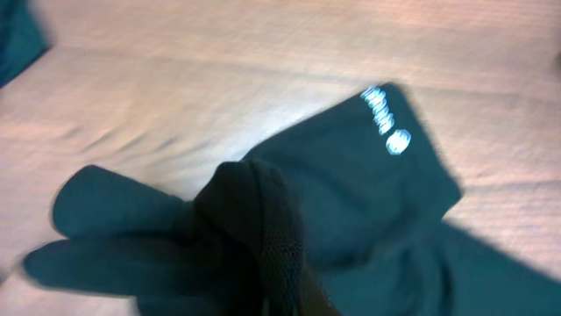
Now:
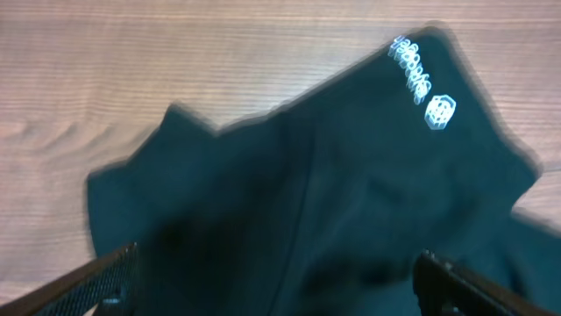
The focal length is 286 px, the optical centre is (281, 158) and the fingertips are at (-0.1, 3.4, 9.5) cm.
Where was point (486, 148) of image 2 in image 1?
[429, 171]
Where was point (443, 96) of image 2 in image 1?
[402, 130]
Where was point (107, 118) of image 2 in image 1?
[138, 129]
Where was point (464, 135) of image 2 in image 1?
[412, 160]
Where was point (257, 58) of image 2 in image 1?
[261, 93]
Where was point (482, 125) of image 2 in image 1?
[427, 153]
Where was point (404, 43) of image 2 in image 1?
[375, 90]
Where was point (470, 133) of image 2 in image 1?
[416, 158]
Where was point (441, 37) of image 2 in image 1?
[399, 88]
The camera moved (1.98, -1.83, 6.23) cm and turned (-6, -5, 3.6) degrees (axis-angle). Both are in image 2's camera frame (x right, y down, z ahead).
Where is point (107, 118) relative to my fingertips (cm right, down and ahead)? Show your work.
Match in image 1: (138, 129)
Lens distortion: small
Without the rotation = (138, 129) rotated by (6, 5, -3.6) degrees = (164, 108)
Shift in x = 164 − 107 = 57 px
Pixels from centre = 164 − 281 = -117 px
Depth = (focal length × move right − pixels from centre × move ahead) / shift = (286 × 1.98 − (-117) × 6.23) / 57 = (566.28 − (-728.91)) / 57 = 1295.19 / 57 = 22.7 cm
Right of the camera ≈ -14.0 cm
Down from the camera ≈ -3.2 cm
Offset = (right, down, depth) − fingertips = (-14.0, -3.2, 22.7) − (-0.1, 3.4, 9.5) = (-13.9, -6.6, 13.2) cm
Between the fingers? no
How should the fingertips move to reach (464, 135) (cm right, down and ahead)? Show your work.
Match in image 1: (412, 160)
Lens distortion: small
Without the rotation = (412, 160) rotated by (6, 5, -3.6) degrees = (443, 120)
Shift in x = 443 − 464 = -21 px
Pixels from centre = 443 − 281 = 162 px
Depth = (focal length × move right − pixels from centre × move ahead) / shift = (286 × 1.98 − 162 × 6.23) / (-21) = (566.28 − 1009.26) / (-21) = -442.98 / (-21) = 21.1 cm
Right of the camera = (x − centre x) × depth / focal length = (464 − 281) × 21.1 / 286 = 13.5 cm
Down from the camera = (y − centre y) × depth / focal length = (135 − 158) × 21.1 / 286 = -1.7 cm
Offset = (right, down, depth) − fingertips = (13.5, -1.7, 21.1) − (-0.1, 3.4, 9.5) = (13.6, -5.1, 11.6) cm
Between the fingers? no
